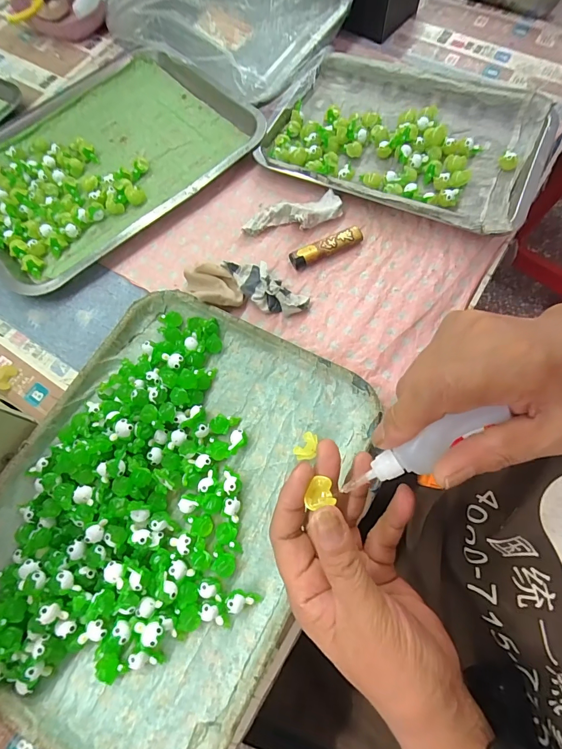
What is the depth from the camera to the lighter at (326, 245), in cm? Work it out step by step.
Edges: (291, 263), (362, 232)
True span across the line of sight: about 8.2 cm
Apparent span = sqrt((362 - 291)^2 + (263 - 232)^2) = 77 px
Focal length: about 370 px
Depth = focal length * true span / apparent span = 370 * 8.2 / 77 = 39.4 cm
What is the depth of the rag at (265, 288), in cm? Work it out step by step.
Edges: (226, 261), (296, 314)
True span across the line of sight: about 9.0 cm
Apparent span = sqrt((296 - 226)^2 + (314 - 261)^2) = 88 px
Depth = focal length * true span / apparent span = 370 * 9.0 / 88 = 37.8 cm
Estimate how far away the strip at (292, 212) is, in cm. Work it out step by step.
Edges: (241, 229), (342, 203)
True span across the line of sight: about 11.5 cm
Apparent span = sqrt((342 - 241)^2 + (229 - 203)^2) = 104 px
Depth = focal length * true span / apparent span = 370 * 11.5 / 104 = 40.9 cm
